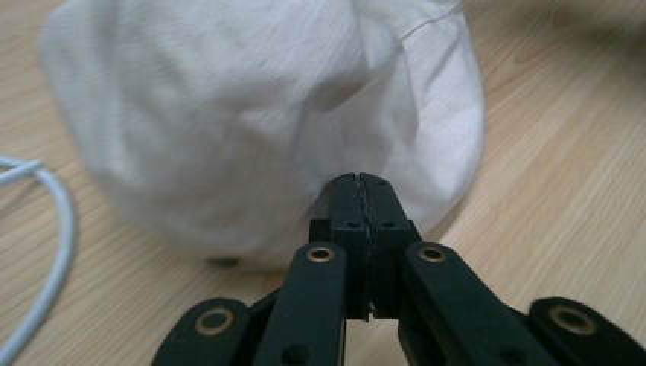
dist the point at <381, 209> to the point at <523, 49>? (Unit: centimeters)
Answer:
about 20.7 centimeters
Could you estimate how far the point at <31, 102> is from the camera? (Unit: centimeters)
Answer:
about 20.6 centimeters
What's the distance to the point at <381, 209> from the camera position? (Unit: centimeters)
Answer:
about 8.7 centimeters
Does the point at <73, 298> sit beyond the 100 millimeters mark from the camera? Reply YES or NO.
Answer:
YES
